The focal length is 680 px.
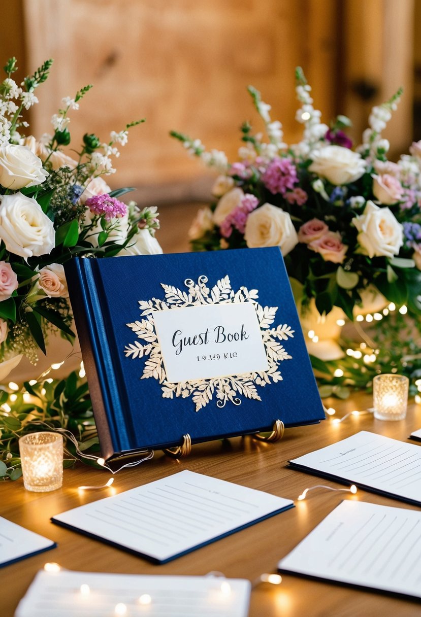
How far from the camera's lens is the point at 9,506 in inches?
35.5

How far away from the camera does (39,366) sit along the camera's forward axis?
182 centimetres

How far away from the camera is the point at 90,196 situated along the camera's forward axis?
113 centimetres

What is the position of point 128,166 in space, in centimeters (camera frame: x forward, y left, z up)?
(237, 28, 49)

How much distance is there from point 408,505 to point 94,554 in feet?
1.35

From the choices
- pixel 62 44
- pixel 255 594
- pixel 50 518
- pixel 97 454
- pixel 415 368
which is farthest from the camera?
pixel 62 44

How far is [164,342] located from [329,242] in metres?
0.49

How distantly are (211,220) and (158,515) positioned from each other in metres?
0.88

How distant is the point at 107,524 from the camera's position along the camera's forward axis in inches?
32.6

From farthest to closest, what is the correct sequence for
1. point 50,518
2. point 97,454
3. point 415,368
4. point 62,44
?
point 62,44
point 415,368
point 97,454
point 50,518

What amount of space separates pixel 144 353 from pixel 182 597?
425 mm

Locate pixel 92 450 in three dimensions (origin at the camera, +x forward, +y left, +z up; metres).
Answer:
(1.09, 0.19, -0.23)

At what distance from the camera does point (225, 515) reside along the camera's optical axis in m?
0.85

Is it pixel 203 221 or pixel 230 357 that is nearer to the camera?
pixel 230 357

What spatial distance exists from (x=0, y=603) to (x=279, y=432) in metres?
0.53

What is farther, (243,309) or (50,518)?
(243,309)

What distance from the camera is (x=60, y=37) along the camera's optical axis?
210cm

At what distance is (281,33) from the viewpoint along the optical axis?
2.89 metres

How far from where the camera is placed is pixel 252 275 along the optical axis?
1162mm

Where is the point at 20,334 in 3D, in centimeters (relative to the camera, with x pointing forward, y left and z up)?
(108, 30, -4)

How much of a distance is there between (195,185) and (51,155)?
1.46 meters

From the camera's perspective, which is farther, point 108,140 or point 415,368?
point 108,140

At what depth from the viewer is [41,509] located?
890mm
